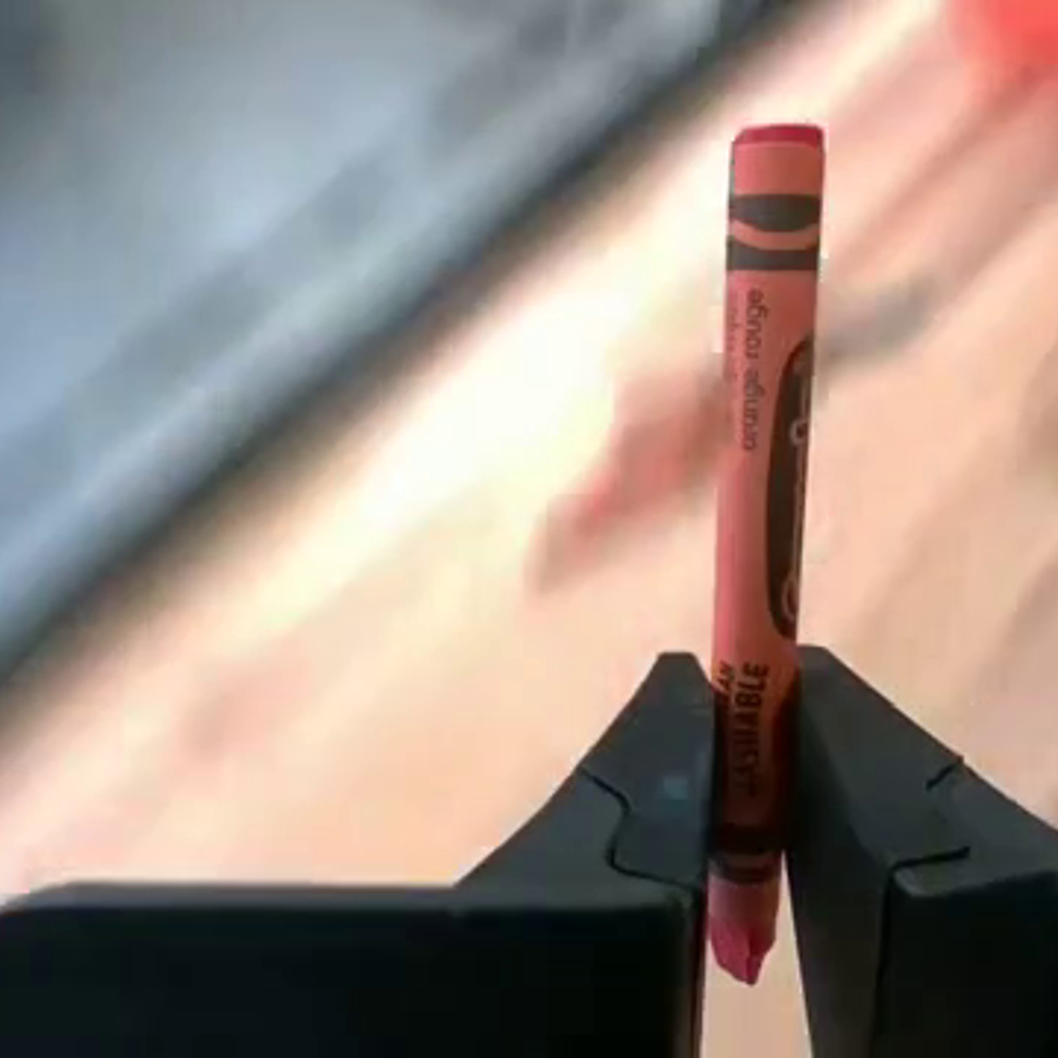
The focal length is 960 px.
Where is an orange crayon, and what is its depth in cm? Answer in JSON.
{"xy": [774, 210], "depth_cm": 7.8}
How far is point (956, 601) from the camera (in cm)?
32.1
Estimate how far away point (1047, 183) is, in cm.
40.3
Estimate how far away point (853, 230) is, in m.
0.41
